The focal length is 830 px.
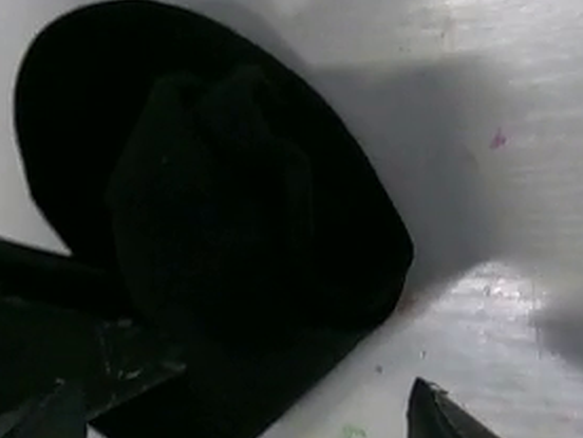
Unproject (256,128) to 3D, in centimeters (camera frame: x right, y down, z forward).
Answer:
(-0.7, -1.8, 16.7)

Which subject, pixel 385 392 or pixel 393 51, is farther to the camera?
pixel 385 392

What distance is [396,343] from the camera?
18.2 cm

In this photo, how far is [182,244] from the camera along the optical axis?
0.168m

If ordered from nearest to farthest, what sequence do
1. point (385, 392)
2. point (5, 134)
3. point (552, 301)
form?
point (552, 301) < point (385, 392) < point (5, 134)

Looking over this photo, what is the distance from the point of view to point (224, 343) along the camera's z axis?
17.4 centimetres

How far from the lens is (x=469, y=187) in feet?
0.531

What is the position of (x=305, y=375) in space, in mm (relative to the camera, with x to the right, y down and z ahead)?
(3, 35, 183)

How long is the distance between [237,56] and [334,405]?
84 mm

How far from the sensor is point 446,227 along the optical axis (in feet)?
0.548

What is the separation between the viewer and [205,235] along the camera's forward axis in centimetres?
16.7

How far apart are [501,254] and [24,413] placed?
9.2 cm

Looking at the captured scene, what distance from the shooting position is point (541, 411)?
0.163 metres

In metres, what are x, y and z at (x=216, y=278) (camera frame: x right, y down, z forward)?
(-0.015, 0.012, 0.169)

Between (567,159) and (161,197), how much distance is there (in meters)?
0.077

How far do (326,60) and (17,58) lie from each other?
112 mm

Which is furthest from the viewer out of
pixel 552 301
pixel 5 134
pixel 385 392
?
pixel 5 134

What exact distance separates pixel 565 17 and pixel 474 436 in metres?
0.073

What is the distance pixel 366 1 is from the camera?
0.167 metres

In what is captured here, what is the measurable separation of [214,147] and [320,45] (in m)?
0.032

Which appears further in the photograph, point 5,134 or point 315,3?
point 5,134

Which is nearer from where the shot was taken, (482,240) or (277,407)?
(482,240)

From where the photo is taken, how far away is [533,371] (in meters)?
0.162
